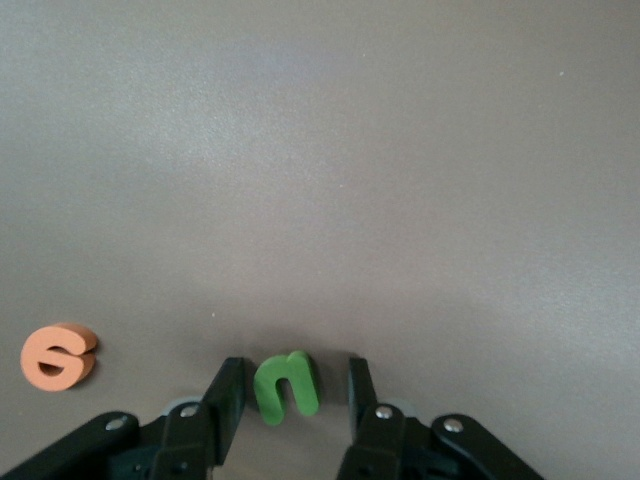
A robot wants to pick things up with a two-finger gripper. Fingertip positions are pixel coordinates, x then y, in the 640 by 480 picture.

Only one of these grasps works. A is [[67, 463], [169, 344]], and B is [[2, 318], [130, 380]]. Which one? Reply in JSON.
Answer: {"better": "B", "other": "misses"}

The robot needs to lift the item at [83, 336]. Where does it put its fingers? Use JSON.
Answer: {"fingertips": [[42, 299], [86, 409]]}

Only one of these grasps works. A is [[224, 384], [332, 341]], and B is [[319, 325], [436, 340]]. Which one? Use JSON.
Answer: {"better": "A", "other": "misses"}

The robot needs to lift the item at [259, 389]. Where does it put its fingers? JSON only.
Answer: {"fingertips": [[231, 400], [342, 370]]}

